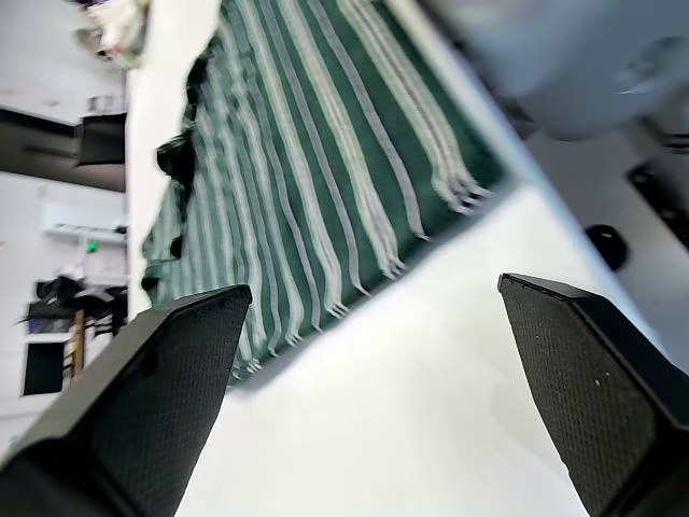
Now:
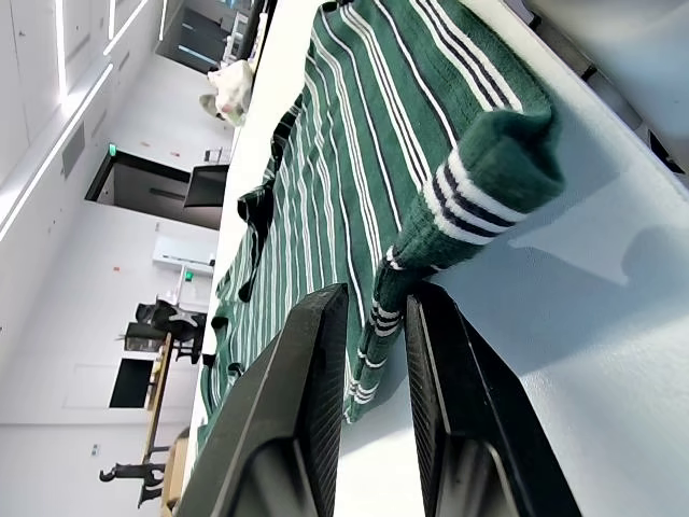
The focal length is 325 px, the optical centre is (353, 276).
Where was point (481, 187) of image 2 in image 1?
moved
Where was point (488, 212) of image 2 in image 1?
moved
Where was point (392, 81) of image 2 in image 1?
[300, 30]
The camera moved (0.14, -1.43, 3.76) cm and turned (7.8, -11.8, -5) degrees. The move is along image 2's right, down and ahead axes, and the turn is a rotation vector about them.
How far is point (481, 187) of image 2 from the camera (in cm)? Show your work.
Match in image 1: it moved, so can't triangulate
Estimated depth ≈ 6.4 cm
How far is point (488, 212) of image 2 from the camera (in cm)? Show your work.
Match in image 1: it moved, so can't triangulate
Estimated depth ≈ 6.7 cm
